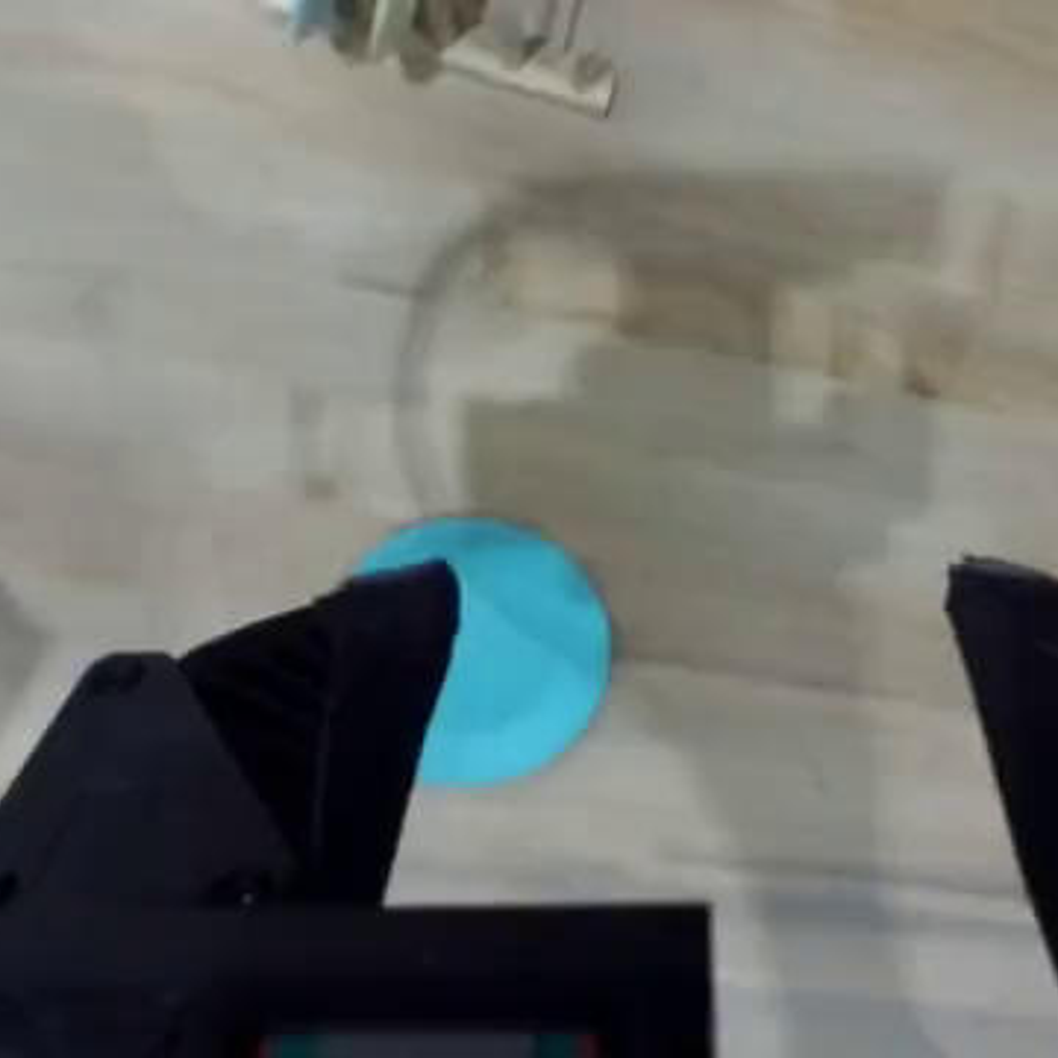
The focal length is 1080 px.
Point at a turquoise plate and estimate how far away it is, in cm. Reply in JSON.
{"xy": [501, 648], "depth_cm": 44.7}
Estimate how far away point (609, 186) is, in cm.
42.4
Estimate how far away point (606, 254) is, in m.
0.429
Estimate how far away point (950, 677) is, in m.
0.485
